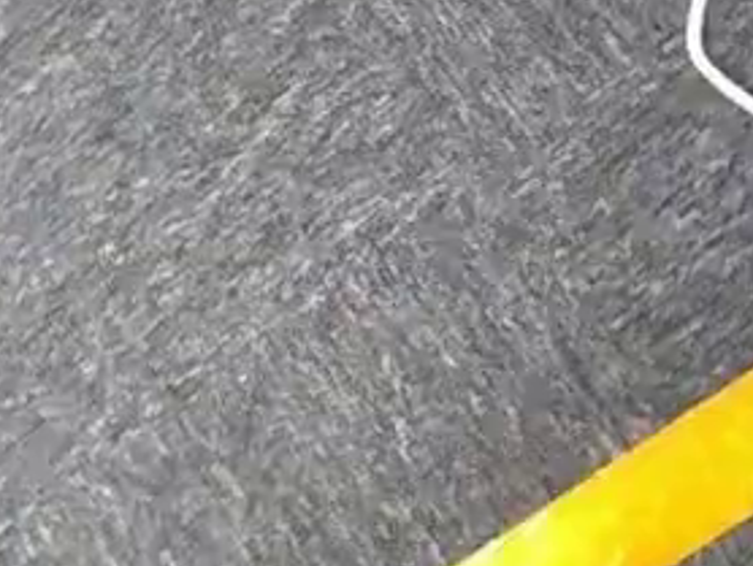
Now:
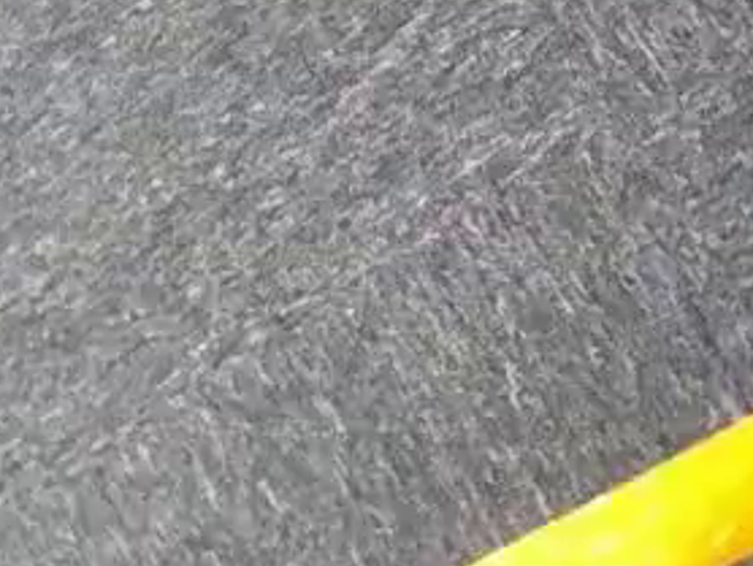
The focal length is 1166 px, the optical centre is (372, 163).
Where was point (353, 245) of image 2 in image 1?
[241, 312]
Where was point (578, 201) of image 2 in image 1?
[453, 256]
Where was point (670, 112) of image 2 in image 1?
[534, 166]
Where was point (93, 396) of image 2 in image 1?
out of view
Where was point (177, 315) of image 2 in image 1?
[73, 393]
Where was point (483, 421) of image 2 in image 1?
[375, 476]
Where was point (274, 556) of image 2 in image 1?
out of view
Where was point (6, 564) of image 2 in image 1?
out of view
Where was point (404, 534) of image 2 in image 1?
out of view
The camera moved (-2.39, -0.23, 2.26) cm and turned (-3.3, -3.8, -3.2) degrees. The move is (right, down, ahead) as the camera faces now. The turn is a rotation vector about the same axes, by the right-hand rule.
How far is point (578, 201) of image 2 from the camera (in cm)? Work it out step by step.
In image 1: (453, 256)
Lens distortion: small
Corrected for the turn = (453, 256) rotated by (3.3, 3.8, 3.2) degrees = (527, 196)
Disparity in x = 527 - 578 = -51 px
Pixels from centre = 527 - 372 = 155 px
Depth = (focal length * move right - pixels from centre * move ahead) / disparity = (1166 * (-2.39) - 155 * 2.26) / (-51) = (-2786.74 - 350.3) / (-51) = -3137.04 / (-51) = 61.5 cm
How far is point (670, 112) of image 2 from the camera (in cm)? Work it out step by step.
In image 1: (534, 166)
Lens distortion: small
Corrected for the turn = (534, 166) rotated by (3.3, 3.8, 3.2) degrees = (615, 110)
Disparity in x = 615 - 670 = -55 px
Pixels from centre = 615 - 372 = 243 px
Depth = (focal length * move right - pixels from centre * move ahead) / disparity = (1166 * (-2.39) - 243 * 2.26) / (-55) = (-2786.74 - 549.18) / (-55) = -3335.92 / (-55) = 60.7 cm
